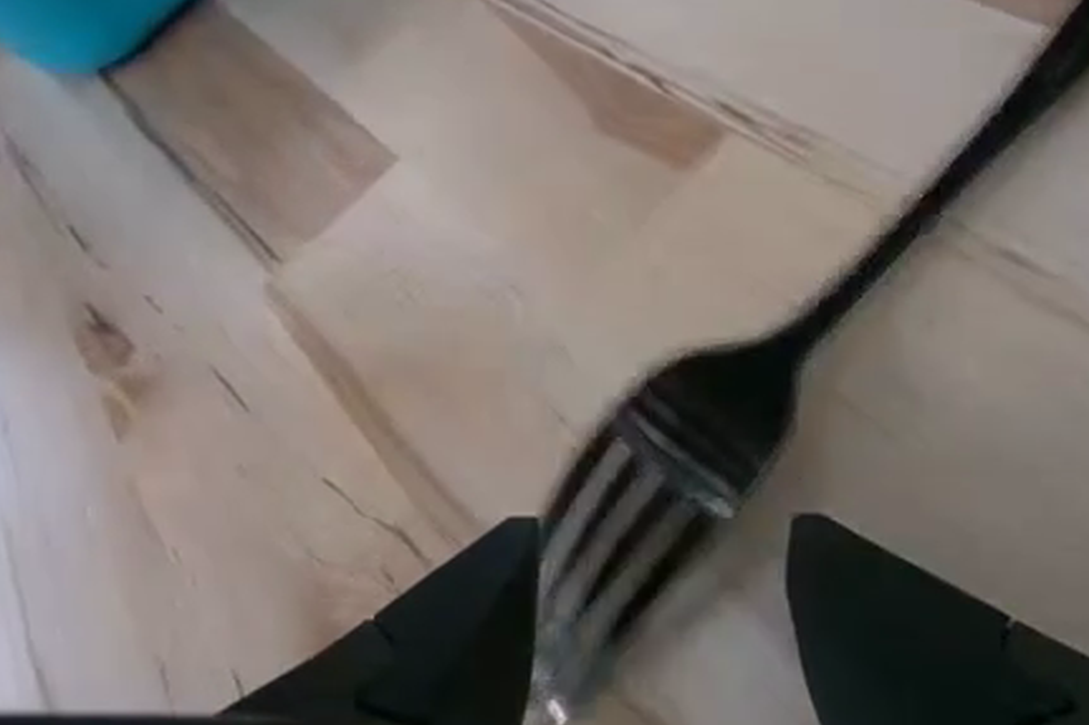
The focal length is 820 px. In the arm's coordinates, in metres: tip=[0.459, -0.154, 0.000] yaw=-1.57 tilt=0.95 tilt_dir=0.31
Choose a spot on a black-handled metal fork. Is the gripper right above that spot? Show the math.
Black-handled metal fork: at (734, 400)
Where the gripper would land: (677, 555)
Gap right in the picture ~ 0.011 m
Gap up in the picture ~ 0.019 m
Picture right, in the arm's axes = (cos(yaw), sin(yaw)) = (cos(-1.57), sin(-1.57)) = (0.001, -1.000)
Picture up, in the arm's axes = (-sin(yaw), cos(yaw)) = (1.000, 0.001)
Move = gap right * picture right + gap up * picture up = 0.011 * (0.001, -1.000) + 0.019 * (1.000, 0.001) = (0.019, -0.011) m
Target = tip + move = (0.459, -0.154) + (0.019, -0.011) = (0.478, -0.165) m
Length of the move = sqrt(0.019**2 + (-0.011)**2) = 0.022 m
Lined up (within 0.02 m)? 0.022 >= 0.02, so no
